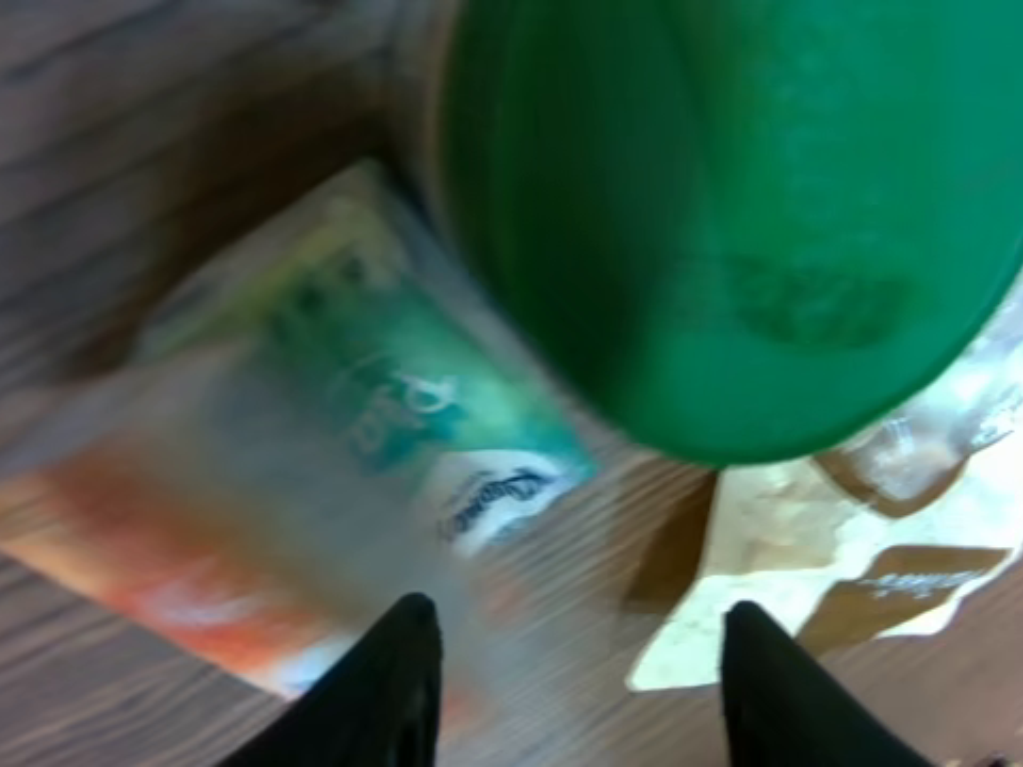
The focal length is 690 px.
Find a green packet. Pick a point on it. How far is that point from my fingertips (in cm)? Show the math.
Where the fingertips would meet: at (597, 634), depth ≈ 9.5 cm
Green packet: at (446, 418), depth ≈ 12.5 cm
Forward = object depth - fingertip depth = 12.5 - 9.5 = 3.0 cm
Right of the fingertips ≈ -2.7 cm
Down from the fingertips ≈ -2.8 cm
Total distance = √(forward² + right² + down²) = √(3.0² + (-2.7)² + (-2.8)²) = 4.9 cm
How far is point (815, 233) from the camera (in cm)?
7.0
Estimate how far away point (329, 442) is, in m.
0.12
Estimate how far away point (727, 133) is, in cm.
6.2
